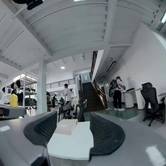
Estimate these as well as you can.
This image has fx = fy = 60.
Give the depth of the point at (48, 35) relative to the camera.
A: 2.4 feet
B: 9.4 feet
C: 6.0 feet
D: 3.8 feet
D
distance camera the point at (125, 68)
A: 5.5 feet
B: 3.4 feet
C: 8.8 feet
C
Please compute the straight-line distance between the point at (48, 35) and the point at (58, 46).
A: 1.7 feet
B: 1.0 feet
C: 2.8 feet
A
What distance is the point at (74, 89) from the camera at?
A: 43.3 feet
B: 21.0 feet
C: 10.2 feet
D: 89.0 feet
B
Pick the nearer of the point at (58, 46) and the point at (94, 79).
A: the point at (58, 46)
B: the point at (94, 79)
A
What's the 3D distance the point at (109, 56) to the point at (94, 79)?
A: 5.8 feet
B: 8.5 feet
C: 4.0 feet
B
distance camera the point at (122, 58)
A: 4.5 feet
B: 3.2 feet
C: 6.3 feet
D: 8.9 feet
D
i need the depth for the point at (109, 56)
A: 8.9 feet
B: 2.3 feet
C: 3.6 feet
D: 5.6 feet
A
